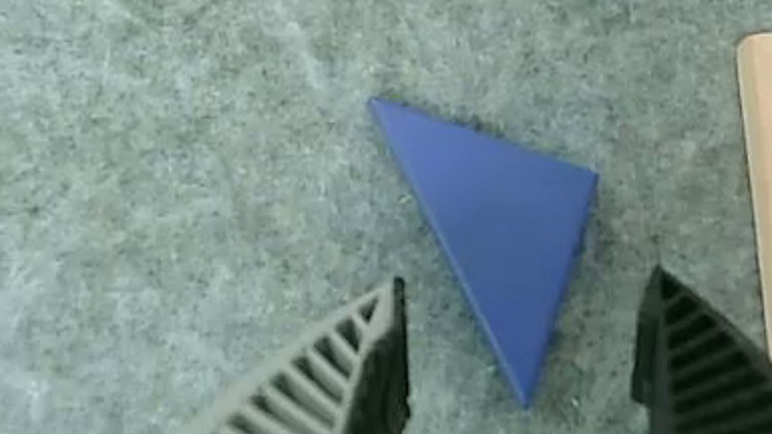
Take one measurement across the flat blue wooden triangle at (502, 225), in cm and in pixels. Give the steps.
Real size: about 3.4 cm
Opposite edges: (446, 254), (598, 177)
Apparent size = sqrt((598 - 446)^2 + (254 - 177)^2) = 170 px
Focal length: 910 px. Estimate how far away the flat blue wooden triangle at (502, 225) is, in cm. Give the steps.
Distance from the camera = focal length * real size / apparent size = 910 * 3.4 / 170 = 18.2 cm
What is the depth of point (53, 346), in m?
0.17
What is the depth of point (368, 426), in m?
0.10
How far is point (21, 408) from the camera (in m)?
0.17
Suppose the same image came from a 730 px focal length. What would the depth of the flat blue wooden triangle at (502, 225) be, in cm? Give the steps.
Distance from the camera = focal length * real size / apparent size = 730 * 3.4 / 170 = 14.6 cm
